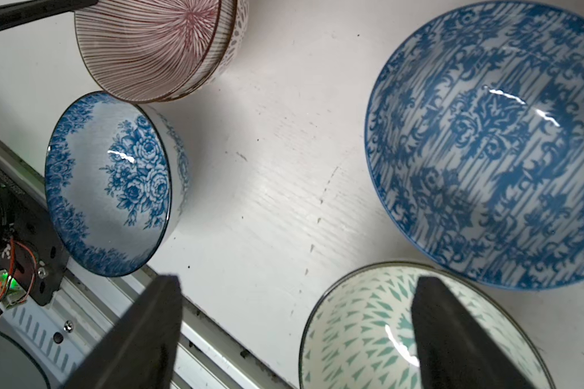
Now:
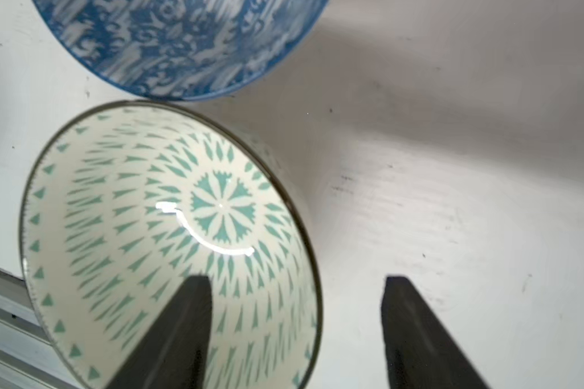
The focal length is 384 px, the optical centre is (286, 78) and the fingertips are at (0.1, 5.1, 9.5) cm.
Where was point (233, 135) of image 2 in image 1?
[513, 322]
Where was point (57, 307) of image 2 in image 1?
out of view
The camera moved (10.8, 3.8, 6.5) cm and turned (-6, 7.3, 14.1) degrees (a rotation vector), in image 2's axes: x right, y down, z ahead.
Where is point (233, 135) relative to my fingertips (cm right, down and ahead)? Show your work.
Match in image 1: (513, 322)
Lens distortion: small
Without the rotation = (513, 322) rotated by (6, -7.3, -14.1) degrees = (483, 207)
Parallax in x = 483 − 233 = 250 px
Pixels from centre = 483 − 286 = 197 px
Depth = (focal length × move right − pixels from centre × move ahead) ÷ parallax = (384 × 10.8 − 197 × 6.5) ÷ 250 = (4147.2 − 1280.5) ÷ 250 = 2866.7 ÷ 250 = 11.5 cm
Right of the camera = (x − centre x) × depth ÷ focal length = (233 − 286) × 11.5 ÷ 384 = -1.6 cm
Down from the camera = (y − centre y) × depth ÷ focal length = (135 − 78) × 11.5 ÷ 384 = 1.7 cm
Offset = (right, down, depth) − fingertips = (-1.6, 1.7, 11.5) − (0.1, 5.1, 9.5) = (-1.7, -3.4, 2.0) cm
Is that point where the fingertips would close? no
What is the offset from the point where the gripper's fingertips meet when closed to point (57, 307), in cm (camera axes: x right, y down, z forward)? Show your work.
Match in image 1: out of view, so can't triangulate
Depth by eye ≈ 15.1 cm
Right of the camera ≈ -9.1 cm
Down from the camera ≈ 8.4 cm
Offset = (right, down, depth) − fingertips = (-9.1, 8.4, 15.1) − (0.1, 5.1, 9.5) = (-9.2, 3.3, 5.6) cm
Is that point where the fingertips would close? no
